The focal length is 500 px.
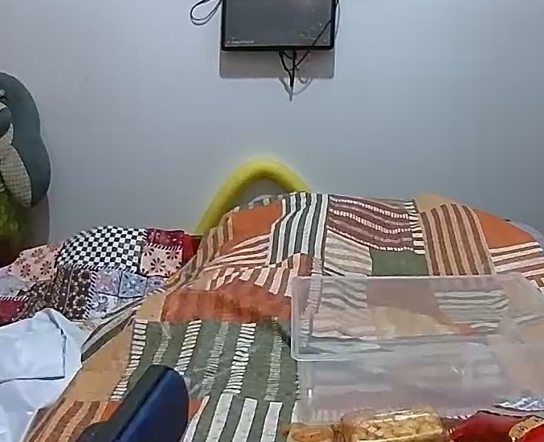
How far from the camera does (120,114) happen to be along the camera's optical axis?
1770 millimetres

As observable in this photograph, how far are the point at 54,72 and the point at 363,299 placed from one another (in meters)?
1.68

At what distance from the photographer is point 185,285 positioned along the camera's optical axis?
837 mm

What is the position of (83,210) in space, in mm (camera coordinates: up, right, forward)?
(44, -754, 1867)

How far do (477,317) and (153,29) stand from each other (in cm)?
157.4

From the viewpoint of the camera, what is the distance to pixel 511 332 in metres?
0.49

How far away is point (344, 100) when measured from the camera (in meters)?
1.75

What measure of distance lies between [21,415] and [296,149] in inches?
53.93

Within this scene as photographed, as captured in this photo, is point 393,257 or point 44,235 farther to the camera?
point 44,235

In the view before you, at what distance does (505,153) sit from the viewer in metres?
1.79

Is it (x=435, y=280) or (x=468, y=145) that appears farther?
(x=468, y=145)

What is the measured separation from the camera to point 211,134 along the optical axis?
1790 mm

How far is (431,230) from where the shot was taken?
948 mm

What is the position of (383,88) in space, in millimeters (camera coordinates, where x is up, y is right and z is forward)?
(485, 394, 1729)

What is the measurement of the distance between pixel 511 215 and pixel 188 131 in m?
1.33

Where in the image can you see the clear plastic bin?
(434, 345)

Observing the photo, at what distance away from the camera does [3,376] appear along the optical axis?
702 mm

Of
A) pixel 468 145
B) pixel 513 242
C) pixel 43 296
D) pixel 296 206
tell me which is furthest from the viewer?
pixel 468 145
